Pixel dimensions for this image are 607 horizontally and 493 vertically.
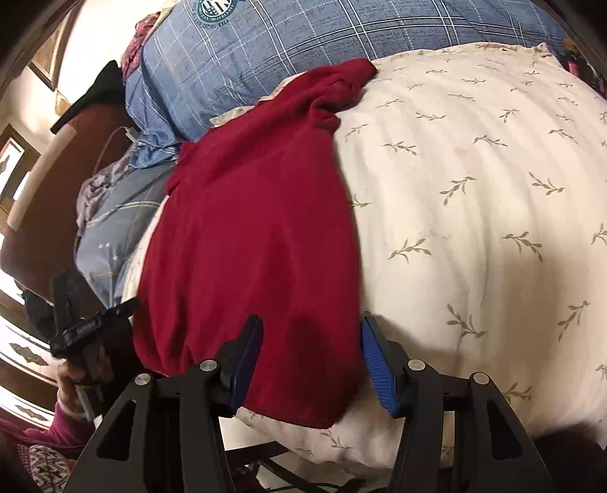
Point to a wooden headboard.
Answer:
(49,182)

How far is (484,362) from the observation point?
75 mm

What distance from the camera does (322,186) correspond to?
154 mm

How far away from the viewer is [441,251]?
0.101 m

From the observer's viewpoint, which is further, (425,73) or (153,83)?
(153,83)

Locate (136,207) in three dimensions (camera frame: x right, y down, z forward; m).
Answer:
(-0.441, -0.129, 0.484)

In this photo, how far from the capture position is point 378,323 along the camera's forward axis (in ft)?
0.369

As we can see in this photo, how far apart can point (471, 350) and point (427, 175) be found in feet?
0.329

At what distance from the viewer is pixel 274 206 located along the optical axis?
0.166m

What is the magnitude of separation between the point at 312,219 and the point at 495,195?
4.39 inches

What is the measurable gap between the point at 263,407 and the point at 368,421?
6.1cm

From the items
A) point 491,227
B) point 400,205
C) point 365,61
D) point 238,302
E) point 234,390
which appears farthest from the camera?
point 365,61

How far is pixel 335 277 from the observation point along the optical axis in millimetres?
126

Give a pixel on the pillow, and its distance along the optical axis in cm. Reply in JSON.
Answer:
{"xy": [474, 197], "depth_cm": 9.8}

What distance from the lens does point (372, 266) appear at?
0.410 feet

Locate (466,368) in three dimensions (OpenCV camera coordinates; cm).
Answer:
(7.4, 5.2, 8.0)

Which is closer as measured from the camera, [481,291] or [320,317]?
[481,291]

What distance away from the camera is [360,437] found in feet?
0.320

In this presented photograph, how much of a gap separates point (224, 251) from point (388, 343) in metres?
0.143
